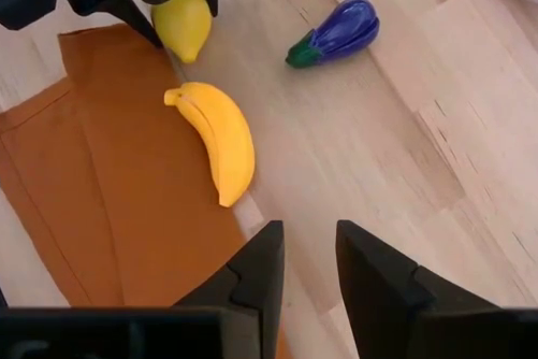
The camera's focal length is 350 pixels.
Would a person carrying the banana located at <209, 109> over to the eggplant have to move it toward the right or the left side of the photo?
right
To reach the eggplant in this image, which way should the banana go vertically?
up
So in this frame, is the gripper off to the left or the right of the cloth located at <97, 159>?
right
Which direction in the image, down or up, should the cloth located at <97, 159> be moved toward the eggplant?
up
